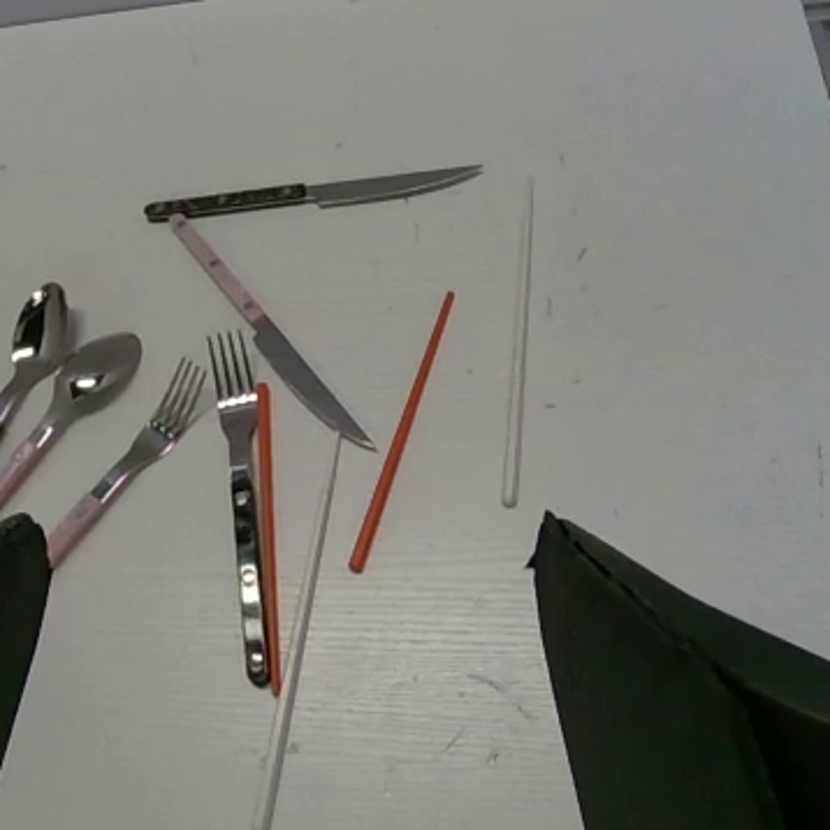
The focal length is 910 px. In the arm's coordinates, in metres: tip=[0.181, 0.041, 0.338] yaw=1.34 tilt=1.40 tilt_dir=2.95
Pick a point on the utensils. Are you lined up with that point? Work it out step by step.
Utensils: pixel (242, 504)
Where the gripper would land if lowered straight down: (448, 803)
Error right in the image ≈ -0.107 m
Error up in the image ≈ 0.159 m
Image right, in the arm's axes = (cos(yaw), sin(yaw)) = (cos(1.34), sin(1.34)) = (0.229, 0.973)
Image up, in the arm's axes = (-sin(yaw), cos(yaw)) = (-0.973, 0.229)
Move = error right × image right + error up × image up = -0.107 × (0.229, 0.973) + 0.159 × (-0.973, 0.229) = (-0.179, -0.068) m
Target = tip + move = (0.181, 0.041) + (-0.179, -0.068) = (0.002, -0.027) m
Distance to move = √((-0.179)² + (-0.068)²) = 0.191 m
Lined up (within 0.02 m)? 0.191 ≥ 0.02, so no
